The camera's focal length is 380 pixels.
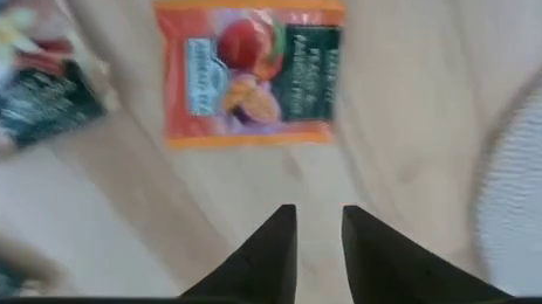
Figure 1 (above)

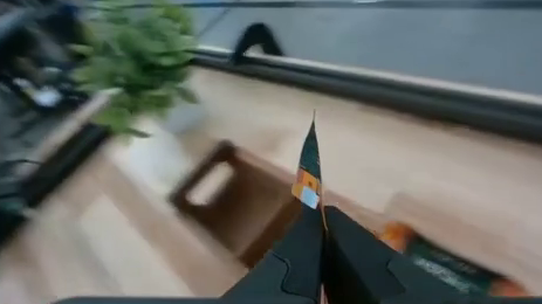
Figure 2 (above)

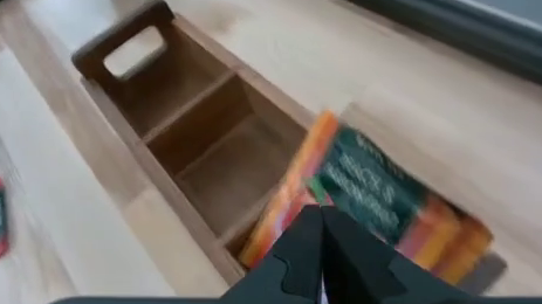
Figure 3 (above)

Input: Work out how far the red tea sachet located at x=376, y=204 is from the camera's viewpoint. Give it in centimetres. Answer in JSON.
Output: {"estimate_cm": 13.0}
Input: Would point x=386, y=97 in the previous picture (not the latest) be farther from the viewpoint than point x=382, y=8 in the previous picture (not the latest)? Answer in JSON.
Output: {"estimate": false}
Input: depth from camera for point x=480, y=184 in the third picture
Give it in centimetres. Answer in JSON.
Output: {"estimate_cm": 19.2}
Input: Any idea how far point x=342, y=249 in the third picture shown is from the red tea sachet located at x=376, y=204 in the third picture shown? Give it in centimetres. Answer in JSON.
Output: {"estimate_cm": 5.6}
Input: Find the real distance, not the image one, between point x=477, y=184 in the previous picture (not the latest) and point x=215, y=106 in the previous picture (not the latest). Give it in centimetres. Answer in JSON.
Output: {"estimate_cm": 32.6}
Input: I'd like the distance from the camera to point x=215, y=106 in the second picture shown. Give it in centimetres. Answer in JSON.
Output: {"estimate_cm": 49.1}
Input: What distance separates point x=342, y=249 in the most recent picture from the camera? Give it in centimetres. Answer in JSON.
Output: {"estimate_cm": 7.8}
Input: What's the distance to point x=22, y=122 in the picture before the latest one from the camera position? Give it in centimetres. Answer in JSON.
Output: {"estimate_cm": 342.8}
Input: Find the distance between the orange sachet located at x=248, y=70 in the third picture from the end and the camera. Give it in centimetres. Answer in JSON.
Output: {"estimate_cm": 16.5}
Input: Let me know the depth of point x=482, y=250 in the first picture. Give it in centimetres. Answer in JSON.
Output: {"estimate_cm": 21.7}
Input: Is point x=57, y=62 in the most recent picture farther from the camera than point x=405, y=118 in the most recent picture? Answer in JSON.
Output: {"estimate": true}
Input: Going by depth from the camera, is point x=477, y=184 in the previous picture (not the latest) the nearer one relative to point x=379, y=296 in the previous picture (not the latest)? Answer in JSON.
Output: {"estimate": false}
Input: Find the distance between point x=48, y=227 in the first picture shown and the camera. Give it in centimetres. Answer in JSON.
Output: {"estimate_cm": 18.6}
